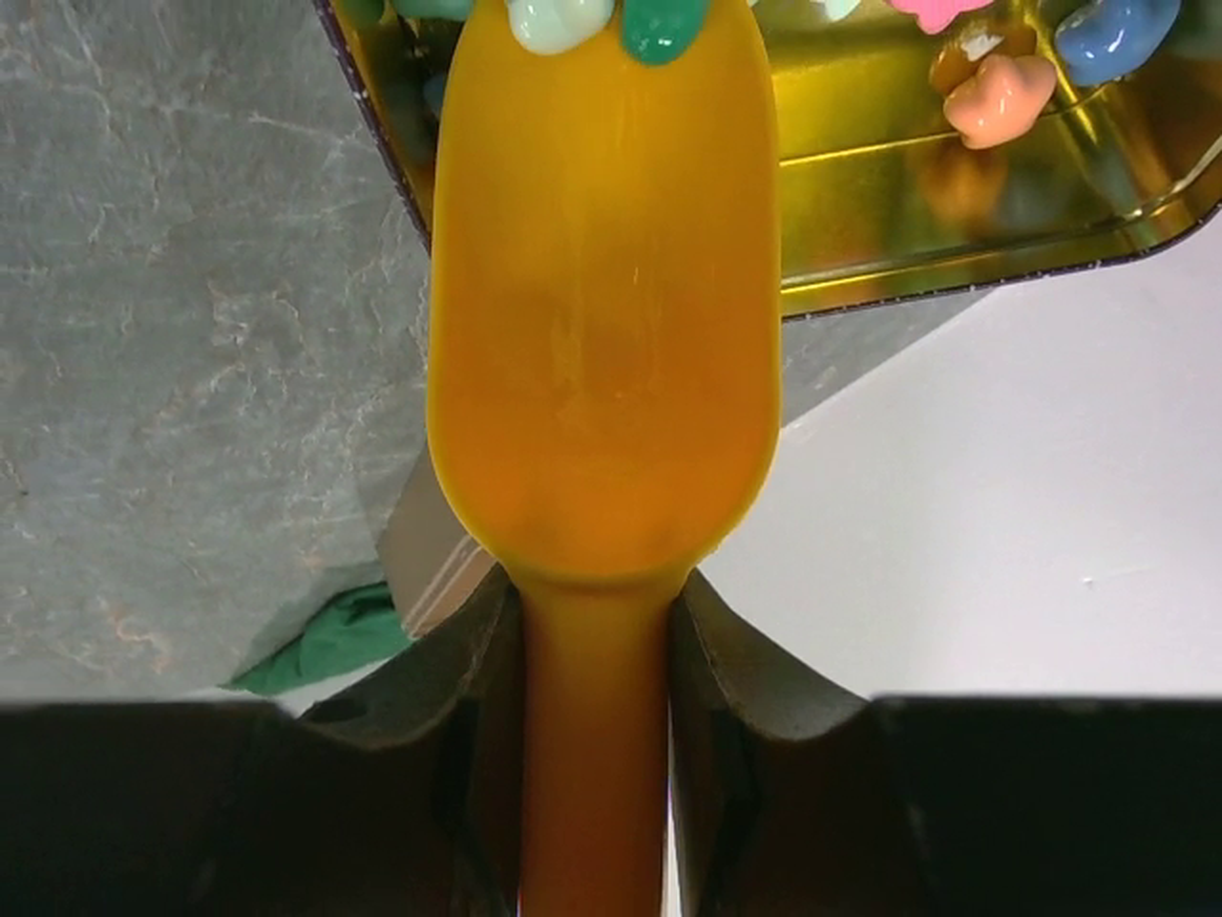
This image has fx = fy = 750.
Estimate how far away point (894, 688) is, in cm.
57.5
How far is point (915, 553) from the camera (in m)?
0.56
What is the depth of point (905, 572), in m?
0.56
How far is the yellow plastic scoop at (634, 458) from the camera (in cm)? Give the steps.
Physical span ≈ 5.2 cm
Edges: (434, 458), (770, 458)
Apparent span = 770 - 434 = 336 px
Distance from the camera = focal length * physical span / apparent span = 750 * 5.2 / 336 = 11.6 cm
